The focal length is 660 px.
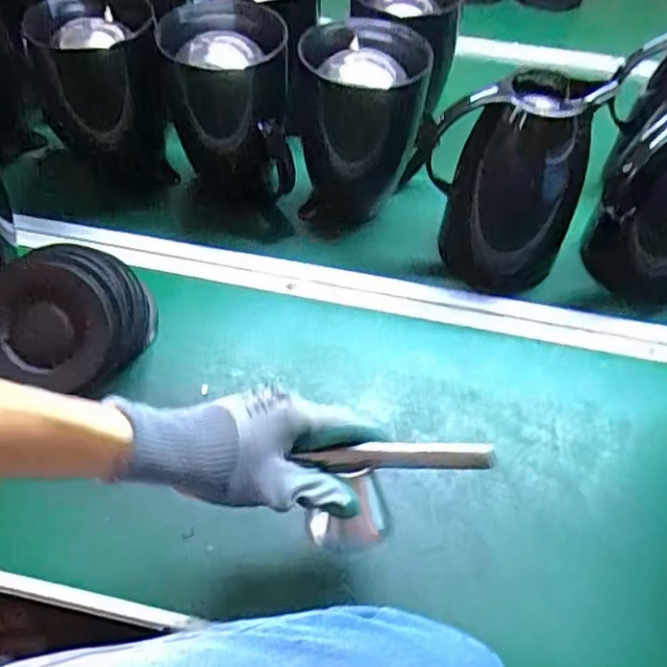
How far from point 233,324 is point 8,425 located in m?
0.322

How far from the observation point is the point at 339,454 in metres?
0.449

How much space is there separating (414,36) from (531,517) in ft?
1.610

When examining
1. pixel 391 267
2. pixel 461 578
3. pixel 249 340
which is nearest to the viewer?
pixel 461 578

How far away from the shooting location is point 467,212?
677mm

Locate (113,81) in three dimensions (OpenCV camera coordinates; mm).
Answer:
(-225, -259, 669)

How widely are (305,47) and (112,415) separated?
434mm

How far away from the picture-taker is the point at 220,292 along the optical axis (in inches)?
26.91

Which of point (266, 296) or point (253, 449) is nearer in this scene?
point (253, 449)

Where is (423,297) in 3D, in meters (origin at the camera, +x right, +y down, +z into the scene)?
(0.093, -0.037, 0.681)

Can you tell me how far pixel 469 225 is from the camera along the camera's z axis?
2.244ft

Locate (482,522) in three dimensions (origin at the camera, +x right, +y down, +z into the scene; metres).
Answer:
(0.123, 0.155, 0.543)

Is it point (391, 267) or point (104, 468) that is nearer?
point (104, 468)

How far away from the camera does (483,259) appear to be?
70.2 cm

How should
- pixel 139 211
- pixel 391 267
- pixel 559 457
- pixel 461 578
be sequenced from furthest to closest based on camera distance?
pixel 139 211
pixel 391 267
pixel 559 457
pixel 461 578

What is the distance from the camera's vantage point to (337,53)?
2.137 ft

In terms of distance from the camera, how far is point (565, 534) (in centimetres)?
53.7

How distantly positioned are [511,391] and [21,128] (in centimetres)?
66.4

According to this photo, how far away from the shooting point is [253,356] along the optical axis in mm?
640

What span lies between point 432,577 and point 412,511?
0.170 feet

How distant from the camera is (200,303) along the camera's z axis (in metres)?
0.676

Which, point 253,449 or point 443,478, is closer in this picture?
point 253,449

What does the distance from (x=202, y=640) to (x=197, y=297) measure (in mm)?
366
